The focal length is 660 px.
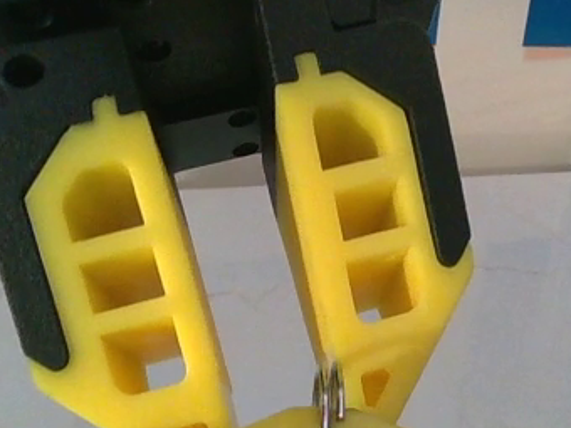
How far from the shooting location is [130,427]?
97 mm

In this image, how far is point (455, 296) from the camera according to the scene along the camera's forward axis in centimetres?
10.4

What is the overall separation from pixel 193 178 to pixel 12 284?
24.09 inches

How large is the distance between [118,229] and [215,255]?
1.380 feet

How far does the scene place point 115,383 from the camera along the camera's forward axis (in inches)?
3.82

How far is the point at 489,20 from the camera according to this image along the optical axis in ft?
2.345

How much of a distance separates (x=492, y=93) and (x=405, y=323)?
707 millimetres

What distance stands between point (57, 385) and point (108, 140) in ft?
0.119

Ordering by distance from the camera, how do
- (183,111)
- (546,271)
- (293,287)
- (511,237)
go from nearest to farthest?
(183,111) → (293,287) → (546,271) → (511,237)

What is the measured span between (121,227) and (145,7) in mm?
36

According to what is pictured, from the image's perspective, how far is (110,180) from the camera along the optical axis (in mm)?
101

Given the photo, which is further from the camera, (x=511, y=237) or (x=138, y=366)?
(x=511, y=237)

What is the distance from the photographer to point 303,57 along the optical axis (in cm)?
10.2

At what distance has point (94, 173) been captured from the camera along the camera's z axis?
99 mm

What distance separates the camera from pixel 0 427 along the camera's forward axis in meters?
0.352

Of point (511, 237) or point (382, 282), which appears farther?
point (511, 237)

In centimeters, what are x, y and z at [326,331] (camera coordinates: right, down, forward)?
(0.6, 1.8, 10.0)

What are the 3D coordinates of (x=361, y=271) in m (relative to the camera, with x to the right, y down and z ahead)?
(0.012, 0.009, 0.103)

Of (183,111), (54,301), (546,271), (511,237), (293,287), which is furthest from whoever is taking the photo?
(511,237)

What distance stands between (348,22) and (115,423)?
0.231 feet

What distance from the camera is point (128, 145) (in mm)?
99

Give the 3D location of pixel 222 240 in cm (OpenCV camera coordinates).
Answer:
(-5.2, 2.2, 55.3)

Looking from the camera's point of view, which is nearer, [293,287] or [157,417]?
[157,417]
